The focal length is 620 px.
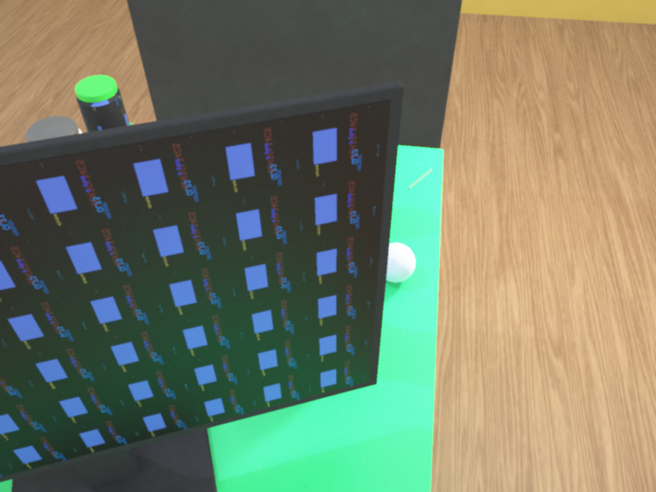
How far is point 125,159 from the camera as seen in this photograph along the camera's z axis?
1.302 ft

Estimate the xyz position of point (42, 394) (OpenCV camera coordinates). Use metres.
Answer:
(-0.249, 0.130, 0.538)

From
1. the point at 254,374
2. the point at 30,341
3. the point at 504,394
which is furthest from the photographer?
the point at 504,394

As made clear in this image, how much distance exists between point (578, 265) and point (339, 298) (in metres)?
1.615

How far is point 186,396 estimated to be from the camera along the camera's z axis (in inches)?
23.67

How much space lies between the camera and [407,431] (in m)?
0.742

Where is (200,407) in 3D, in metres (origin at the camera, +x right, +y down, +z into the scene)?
(-0.128, 0.162, 0.621)

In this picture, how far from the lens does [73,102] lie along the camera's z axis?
8.687 feet

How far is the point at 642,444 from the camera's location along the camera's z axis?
1548 mm

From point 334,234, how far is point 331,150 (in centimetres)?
8.5

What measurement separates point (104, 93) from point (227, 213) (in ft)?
2.422

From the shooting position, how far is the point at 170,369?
0.564 meters

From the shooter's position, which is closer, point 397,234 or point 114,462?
point 114,462

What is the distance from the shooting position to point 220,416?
644mm

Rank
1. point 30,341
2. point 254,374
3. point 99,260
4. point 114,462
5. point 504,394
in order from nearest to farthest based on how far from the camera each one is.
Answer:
point 99,260 < point 30,341 < point 254,374 < point 114,462 < point 504,394

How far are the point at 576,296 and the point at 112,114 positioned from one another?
1435mm

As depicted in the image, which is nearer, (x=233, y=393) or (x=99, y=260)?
(x=99, y=260)

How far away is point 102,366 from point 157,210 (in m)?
0.180

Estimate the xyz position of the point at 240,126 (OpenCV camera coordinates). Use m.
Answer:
(-0.057, -0.078, 0.404)

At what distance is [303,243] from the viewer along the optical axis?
49.8 cm

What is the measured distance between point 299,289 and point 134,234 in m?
0.155

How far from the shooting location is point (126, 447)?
63.6 centimetres

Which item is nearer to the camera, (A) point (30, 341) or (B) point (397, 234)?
(A) point (30, 341)
